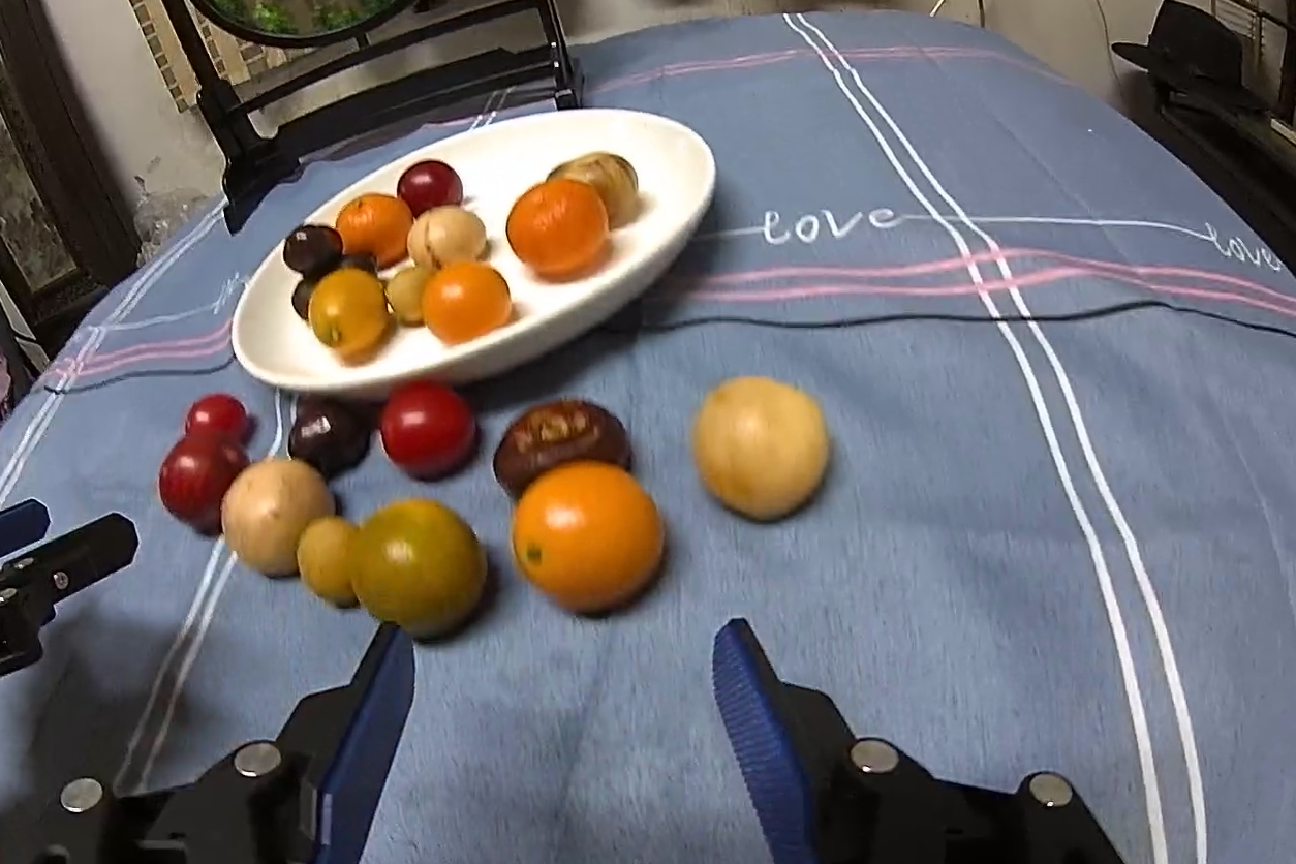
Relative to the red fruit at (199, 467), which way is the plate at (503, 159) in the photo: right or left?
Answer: right
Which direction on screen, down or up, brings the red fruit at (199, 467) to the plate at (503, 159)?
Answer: up
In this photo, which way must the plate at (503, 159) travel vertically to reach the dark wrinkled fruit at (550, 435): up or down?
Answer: down
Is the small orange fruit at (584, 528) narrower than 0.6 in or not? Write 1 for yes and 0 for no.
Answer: 0
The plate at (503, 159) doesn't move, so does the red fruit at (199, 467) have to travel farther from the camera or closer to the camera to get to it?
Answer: farther
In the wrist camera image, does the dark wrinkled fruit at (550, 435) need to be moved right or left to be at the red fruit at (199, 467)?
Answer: left
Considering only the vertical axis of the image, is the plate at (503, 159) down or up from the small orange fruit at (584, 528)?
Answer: up
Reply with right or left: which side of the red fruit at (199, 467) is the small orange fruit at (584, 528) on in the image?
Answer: right
